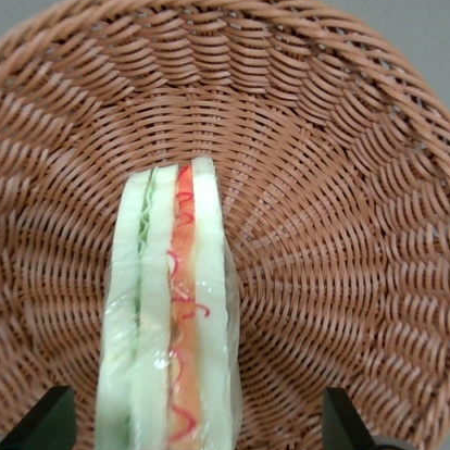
Where's the sandwich at <171, 351> relative to the claw, left or right? Answer: Left.
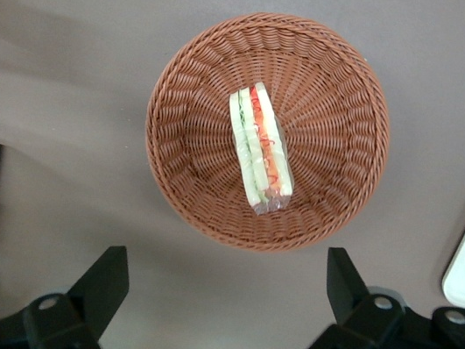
Where's the basket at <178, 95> relative to the claw, left or right? Answer: Left.
